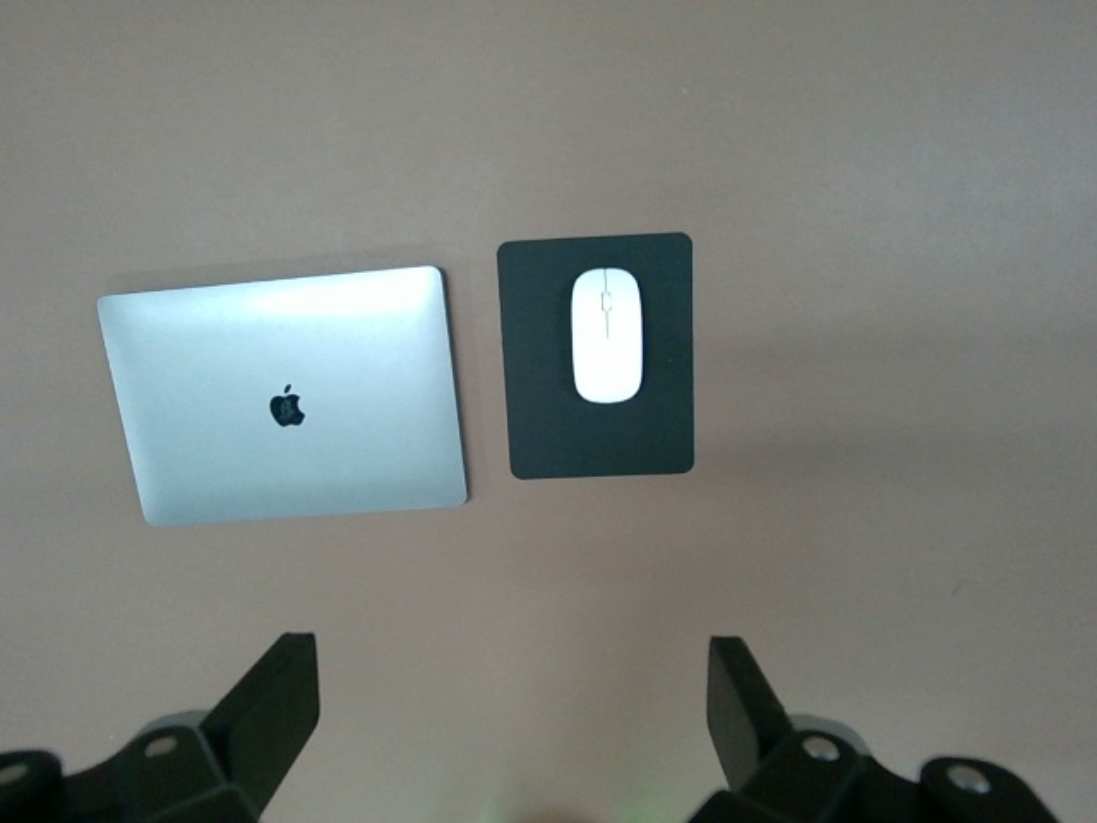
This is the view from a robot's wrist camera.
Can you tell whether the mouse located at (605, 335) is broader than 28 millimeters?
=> Yes
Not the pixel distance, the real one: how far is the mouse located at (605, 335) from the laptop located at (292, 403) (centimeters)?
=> Approximately 28.2 centimeters.
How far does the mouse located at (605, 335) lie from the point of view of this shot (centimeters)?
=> Close to 56.5 centimeters.
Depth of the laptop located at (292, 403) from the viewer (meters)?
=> I'd say 0.586 meters.
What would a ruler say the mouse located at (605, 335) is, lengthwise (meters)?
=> 0.115 meters.
